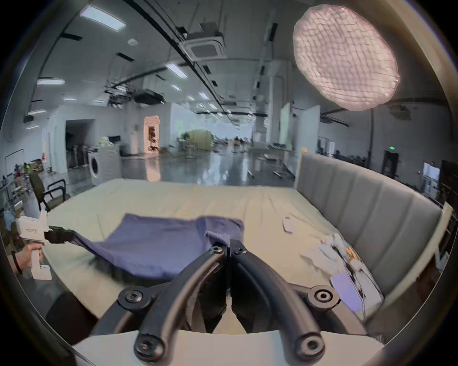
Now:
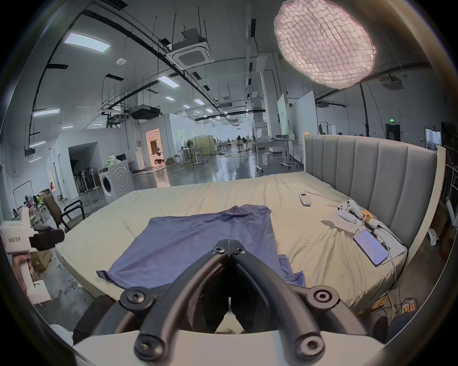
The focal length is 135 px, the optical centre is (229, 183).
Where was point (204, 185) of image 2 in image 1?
[187, 187]
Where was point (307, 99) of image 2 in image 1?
[312, 113]
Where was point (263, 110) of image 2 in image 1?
[266, 115]
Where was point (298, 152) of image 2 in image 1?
[292, 163]
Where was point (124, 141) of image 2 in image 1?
[121, 122]
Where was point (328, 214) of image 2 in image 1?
[309, 247]
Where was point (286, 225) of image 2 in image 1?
[261, 252]
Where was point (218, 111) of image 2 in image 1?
[221, 108]
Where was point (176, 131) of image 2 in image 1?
[175, 121]
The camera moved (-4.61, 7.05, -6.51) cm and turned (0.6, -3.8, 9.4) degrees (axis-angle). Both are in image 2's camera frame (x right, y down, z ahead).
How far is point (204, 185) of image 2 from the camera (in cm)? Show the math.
Same point in image 1: (187, 187)
Lens distortion: small
Corrected for the turn = (187, 187) rotated by (-0.6, 3.8, -9.4) degrees = (198, 194)
Shift in y = 194 − 185 = 9 px, too small to triangulate
Depth ≈ 120.6 cm
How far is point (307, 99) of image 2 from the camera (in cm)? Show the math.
Same point in image 1: (312, 113)
Lens distortion: too large to triangulate
Depth ≈ 232.5 cm
